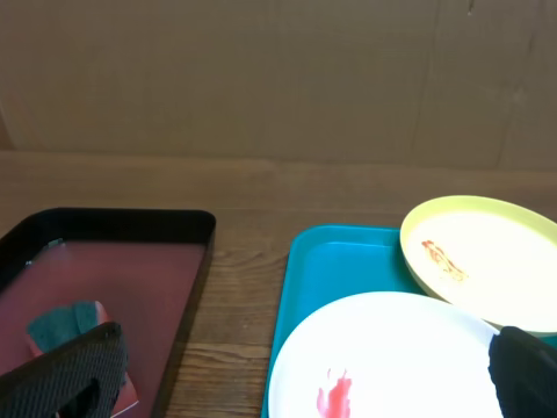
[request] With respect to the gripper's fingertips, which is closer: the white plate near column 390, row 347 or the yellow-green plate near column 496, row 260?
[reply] the white plate
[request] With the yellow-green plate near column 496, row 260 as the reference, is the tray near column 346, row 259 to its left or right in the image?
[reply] left
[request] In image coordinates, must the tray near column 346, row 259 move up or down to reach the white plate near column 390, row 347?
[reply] down
